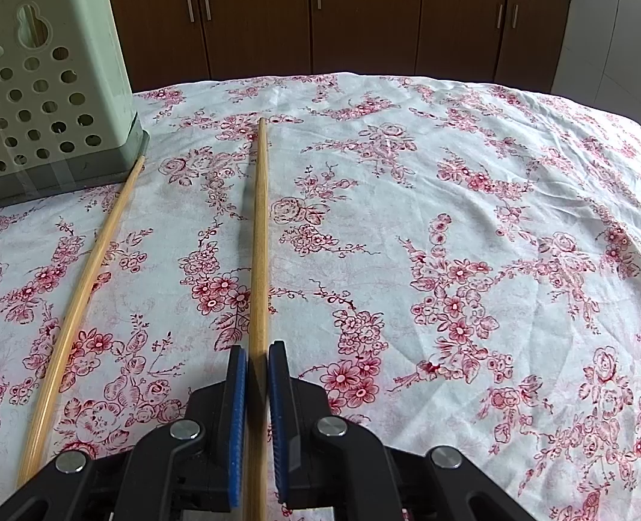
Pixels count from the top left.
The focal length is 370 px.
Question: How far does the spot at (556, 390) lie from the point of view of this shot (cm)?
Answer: That's 12.3 cm.

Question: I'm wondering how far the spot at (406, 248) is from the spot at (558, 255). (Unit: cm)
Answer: I'd say 9.1 cm.

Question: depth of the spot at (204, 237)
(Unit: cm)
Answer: Roughly 16.9 cm from the viewpoint.

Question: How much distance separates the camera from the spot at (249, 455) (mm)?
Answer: The spot at (249, 455) sits about 105 mm away.

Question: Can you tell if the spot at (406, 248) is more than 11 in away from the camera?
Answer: No.

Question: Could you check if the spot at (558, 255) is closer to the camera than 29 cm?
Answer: Yes.

